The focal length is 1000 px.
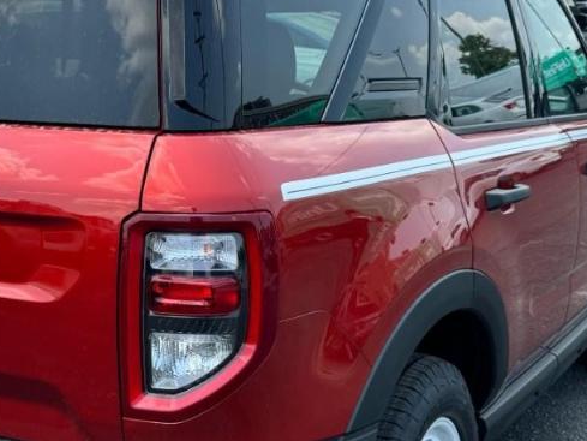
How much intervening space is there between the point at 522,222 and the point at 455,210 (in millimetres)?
533

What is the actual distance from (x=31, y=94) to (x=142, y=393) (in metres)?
0.65

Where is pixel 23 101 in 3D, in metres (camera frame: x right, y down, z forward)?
(-0.55, -0.24, 2.02)

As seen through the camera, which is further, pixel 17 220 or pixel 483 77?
pixel 483 77

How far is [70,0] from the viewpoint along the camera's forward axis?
202cm

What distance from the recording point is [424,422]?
2.37 m

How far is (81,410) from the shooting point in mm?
1913

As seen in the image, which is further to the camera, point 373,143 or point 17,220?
point 373,143

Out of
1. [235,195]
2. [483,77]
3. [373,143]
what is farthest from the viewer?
[483,77]

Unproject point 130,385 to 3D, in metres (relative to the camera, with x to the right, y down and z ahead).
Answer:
(-0.31, 0.31, 1.86)

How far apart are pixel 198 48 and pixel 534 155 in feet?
5.02

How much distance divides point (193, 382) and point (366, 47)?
37.4 inches

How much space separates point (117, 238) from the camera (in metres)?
1.83

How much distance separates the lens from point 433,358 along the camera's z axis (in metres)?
2.54

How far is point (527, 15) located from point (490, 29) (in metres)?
0.44

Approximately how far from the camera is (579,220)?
142 inches

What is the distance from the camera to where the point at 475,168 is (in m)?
2.71

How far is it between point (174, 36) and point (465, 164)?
3.33 ft

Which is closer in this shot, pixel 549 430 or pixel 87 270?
pixel 87 270

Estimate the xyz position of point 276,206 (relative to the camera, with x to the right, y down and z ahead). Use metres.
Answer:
(-0.03, -0.03, 1.90)

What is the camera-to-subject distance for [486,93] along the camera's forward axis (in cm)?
305

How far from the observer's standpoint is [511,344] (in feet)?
10.1

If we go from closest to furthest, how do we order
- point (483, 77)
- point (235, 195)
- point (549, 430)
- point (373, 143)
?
point (235, 195) < point (373, 143) < point (483, 77) < point (549, 430)
